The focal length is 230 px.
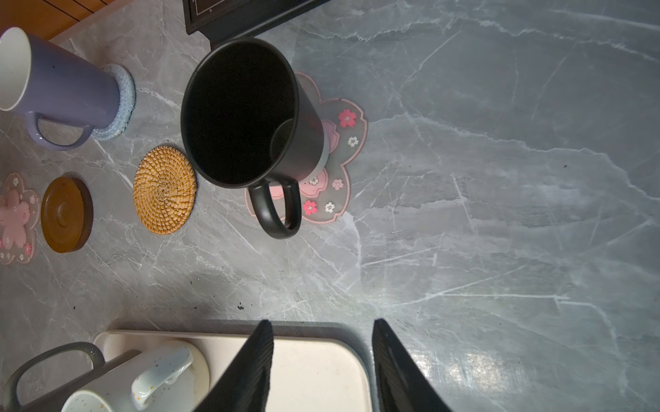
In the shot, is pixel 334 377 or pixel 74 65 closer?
pixel 334 377

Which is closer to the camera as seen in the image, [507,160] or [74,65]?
[507,160]

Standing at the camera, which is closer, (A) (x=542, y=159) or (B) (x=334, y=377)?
(A) (x=542, y=159)

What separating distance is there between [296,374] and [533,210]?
0.839ft

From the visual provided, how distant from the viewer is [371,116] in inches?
8.82

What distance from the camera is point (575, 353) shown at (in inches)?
6.78

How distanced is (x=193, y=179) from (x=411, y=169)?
9.82 inches

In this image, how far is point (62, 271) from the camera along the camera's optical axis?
36.9 cm

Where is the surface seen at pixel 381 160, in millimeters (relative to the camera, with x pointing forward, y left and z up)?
(220, -56, 35)

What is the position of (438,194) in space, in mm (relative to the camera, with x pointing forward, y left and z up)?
(204, -102, 4)

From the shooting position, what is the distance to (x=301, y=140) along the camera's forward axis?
149 mm

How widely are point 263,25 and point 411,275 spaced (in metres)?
0.292

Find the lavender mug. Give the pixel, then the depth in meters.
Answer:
(71, 93), 0.277 meters

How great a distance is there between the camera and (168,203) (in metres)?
0.295

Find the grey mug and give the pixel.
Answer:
[114, 359]

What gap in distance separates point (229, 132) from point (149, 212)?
0.198 meters

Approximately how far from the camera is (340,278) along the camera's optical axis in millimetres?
229

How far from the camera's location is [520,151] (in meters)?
0.186

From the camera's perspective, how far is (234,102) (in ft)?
0.618
